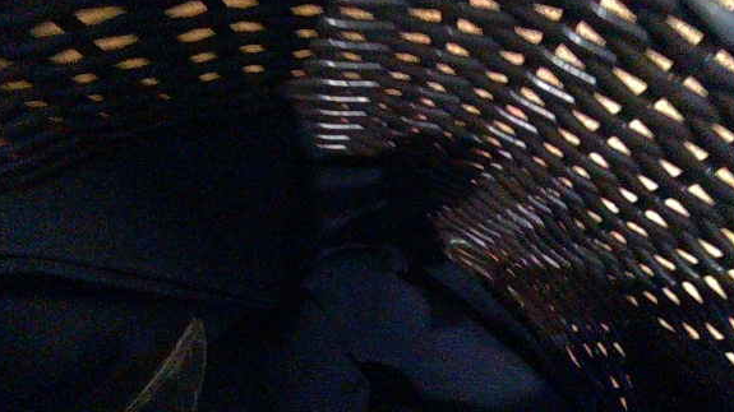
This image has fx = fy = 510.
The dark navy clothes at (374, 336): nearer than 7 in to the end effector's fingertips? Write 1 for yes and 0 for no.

1

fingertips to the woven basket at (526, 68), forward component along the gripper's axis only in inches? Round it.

2

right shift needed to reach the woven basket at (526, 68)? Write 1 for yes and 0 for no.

1

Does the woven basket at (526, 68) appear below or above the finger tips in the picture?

above

